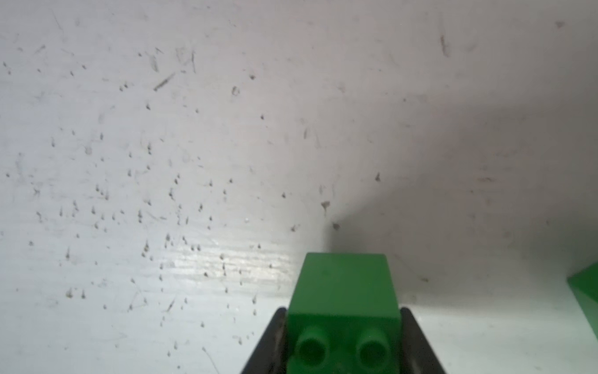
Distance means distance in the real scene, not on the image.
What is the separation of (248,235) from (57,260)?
0.296 feet

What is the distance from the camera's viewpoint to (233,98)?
13.1 centimetres

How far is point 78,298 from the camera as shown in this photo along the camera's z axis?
161mm

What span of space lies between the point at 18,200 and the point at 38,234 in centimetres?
1.7

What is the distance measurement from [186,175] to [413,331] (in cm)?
10.8

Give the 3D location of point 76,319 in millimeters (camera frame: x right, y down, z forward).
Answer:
(-101, 56, 163)

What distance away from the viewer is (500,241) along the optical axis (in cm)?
12.0

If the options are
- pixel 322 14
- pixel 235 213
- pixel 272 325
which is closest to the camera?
pixel 272 325

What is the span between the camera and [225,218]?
14.1 centimetres

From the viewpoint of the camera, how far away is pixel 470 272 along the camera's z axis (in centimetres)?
12.5

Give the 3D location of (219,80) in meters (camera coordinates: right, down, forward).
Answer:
(-0.033, -0.043, 0.131)

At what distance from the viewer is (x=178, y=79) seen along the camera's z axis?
0.134 m

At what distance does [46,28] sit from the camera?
142 millimetres

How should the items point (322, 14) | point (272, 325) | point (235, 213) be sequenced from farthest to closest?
point (235, 213) > point (322, 14) > point (272, 325)

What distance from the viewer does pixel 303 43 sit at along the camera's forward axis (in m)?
0.122

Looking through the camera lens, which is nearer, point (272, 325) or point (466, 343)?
point (272, 325)

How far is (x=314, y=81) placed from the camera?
0.405 ft

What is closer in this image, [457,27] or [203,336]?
[457,27]

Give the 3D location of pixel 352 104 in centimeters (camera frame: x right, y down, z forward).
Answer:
(2.3, -3.3, 12.2)

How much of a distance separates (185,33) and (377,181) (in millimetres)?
101

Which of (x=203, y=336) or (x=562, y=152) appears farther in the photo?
(x=203, y=336)

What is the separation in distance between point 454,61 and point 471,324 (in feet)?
0.351

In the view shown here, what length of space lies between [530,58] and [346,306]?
115mm
